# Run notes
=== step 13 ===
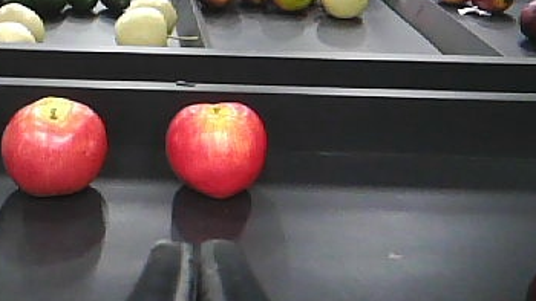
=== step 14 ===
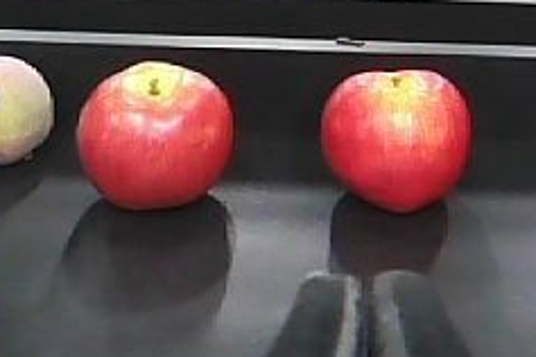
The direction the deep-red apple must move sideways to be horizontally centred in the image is left.
